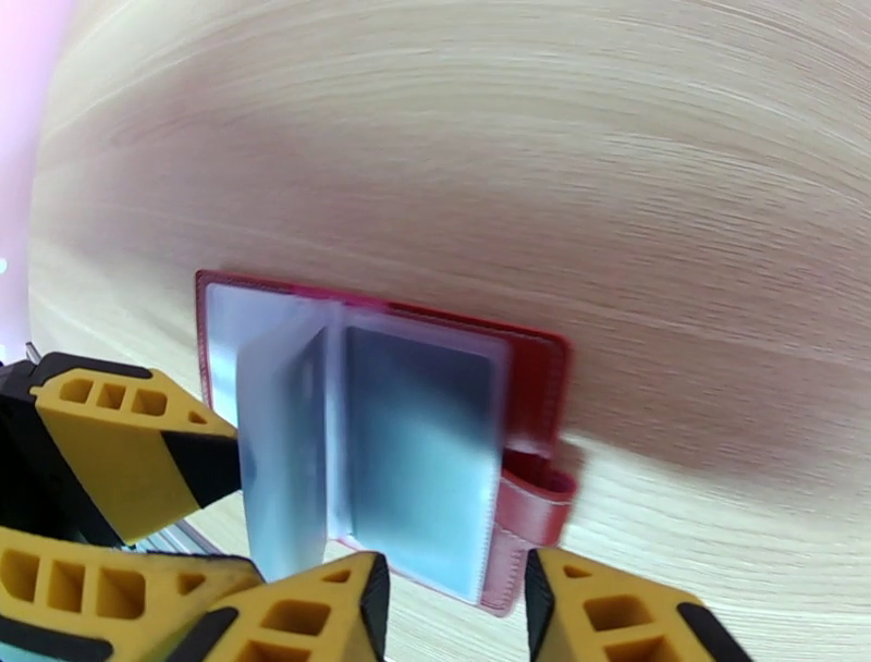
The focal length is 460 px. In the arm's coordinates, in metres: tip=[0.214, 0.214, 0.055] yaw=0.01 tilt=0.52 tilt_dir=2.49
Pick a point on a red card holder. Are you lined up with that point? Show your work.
Red card holder: pixel (537, 492)
Spot straight below the gripper: (516, 496)
Error right in the picture ~ 0.006 m
Error up in the picture ~ 0.002 m
Picture right, in the arm's axes = (cos(yaw), sin(yaw)) = (cos(0.01), sin(0.01)) = (1.000, 0.010)
Picture up, in the arm's axes = (-sin(yaw), cos(yaw)) = (-0.010, 1.000)
Move = error right * picture right + error up * picture up = 0.006 * (1.000, 0.010) + 0.002 * (-0.010, 1.000) = (0.006, 0.002) m
New position = tip + move = (0.214, 0.214) + (0.006, 0.002) = (0.220, 0.216) m
Distance to move = sqrt(0.006**2 + 0.002**2) = 0.006 m
Lined up (within 0.02 m)? 0.006 < 0.02, so yes
